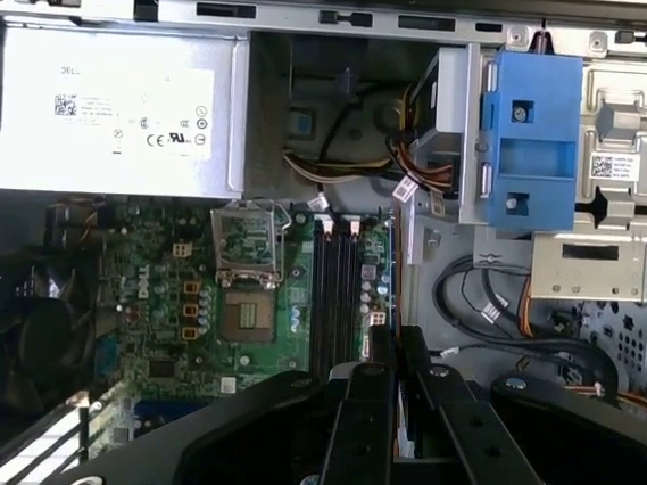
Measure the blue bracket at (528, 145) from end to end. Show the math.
True span ≈ 8.2 cm
Opposite edges: (524, 229), (534, 54)
Span in the image = √((534 - 524)² + (229 - 54)²) = 175 px
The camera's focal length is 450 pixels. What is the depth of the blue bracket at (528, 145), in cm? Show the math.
Depth = focal length × true span / span in the image = 450 × 8.2 / 175 = 21.1 cm
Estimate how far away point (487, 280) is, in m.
0.349
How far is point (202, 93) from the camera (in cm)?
21.4
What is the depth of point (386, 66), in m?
0.295
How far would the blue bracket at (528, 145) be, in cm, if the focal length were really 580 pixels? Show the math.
Depth = focal length × true span / span in the image = 580 × 8.2 / 175 = 27.2 cm
